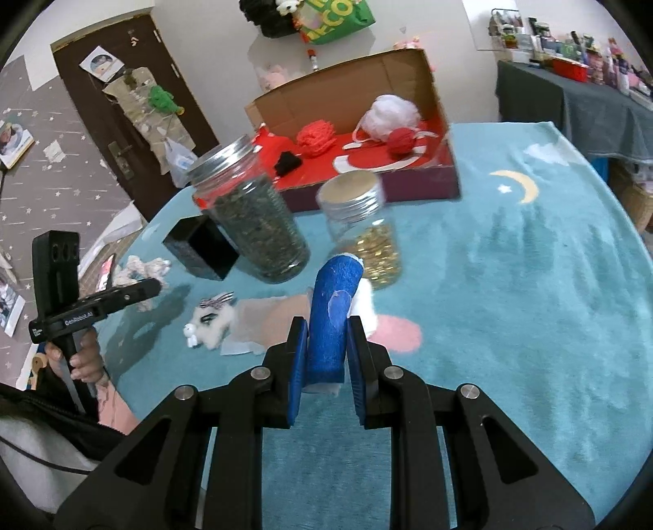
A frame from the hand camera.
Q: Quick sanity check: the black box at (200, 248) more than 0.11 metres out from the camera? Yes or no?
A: yes
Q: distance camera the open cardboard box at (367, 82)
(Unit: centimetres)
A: The open cardboard box at (367, 82) sits about 35.4 centimetres away.
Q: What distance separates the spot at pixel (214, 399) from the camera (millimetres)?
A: About 68 millimetres from the camera.
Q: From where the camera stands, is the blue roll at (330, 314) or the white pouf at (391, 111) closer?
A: Pretty sure it's the blue roll.
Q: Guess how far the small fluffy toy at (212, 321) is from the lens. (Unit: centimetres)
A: Close to 20.9 centimetres.
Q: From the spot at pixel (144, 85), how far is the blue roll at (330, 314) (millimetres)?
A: 1770 millimetres or so.
